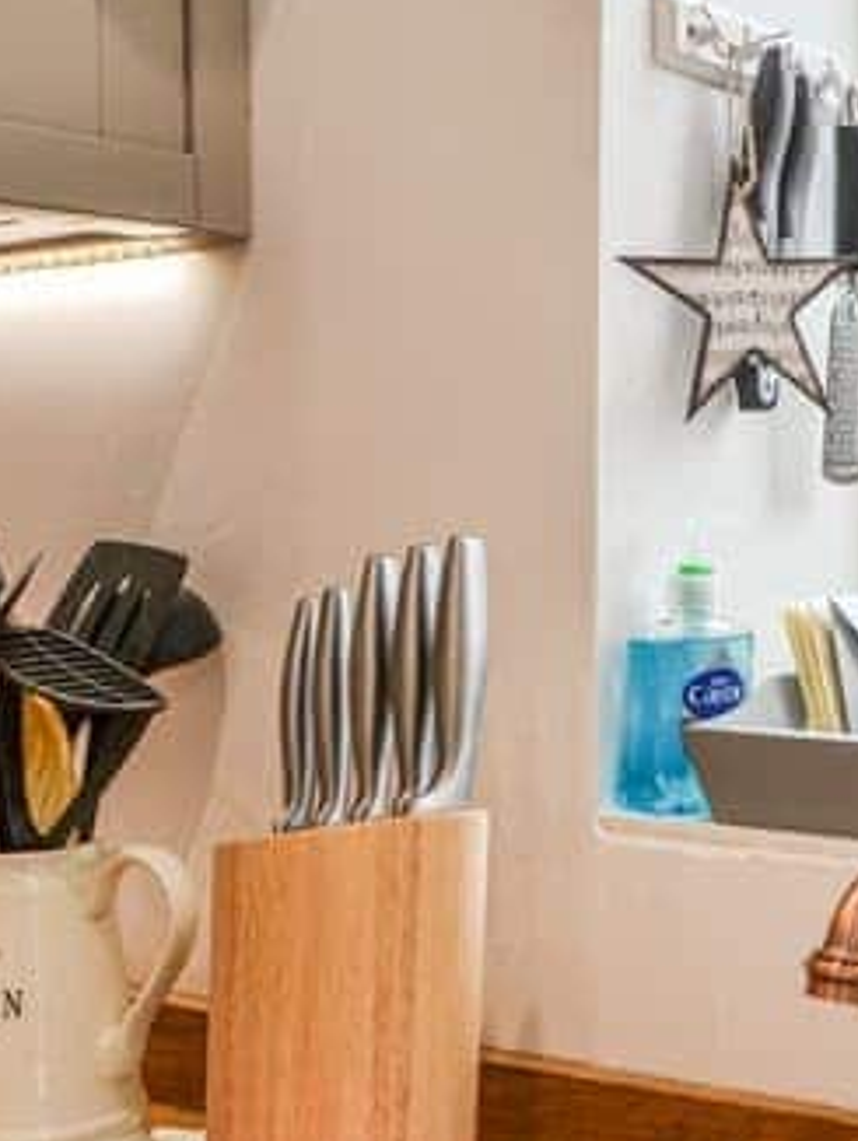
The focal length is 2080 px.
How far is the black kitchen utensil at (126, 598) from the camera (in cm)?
138.4
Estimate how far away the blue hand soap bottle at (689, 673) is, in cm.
130.2
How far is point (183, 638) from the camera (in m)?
1.388
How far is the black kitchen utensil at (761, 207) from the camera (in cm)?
138.5
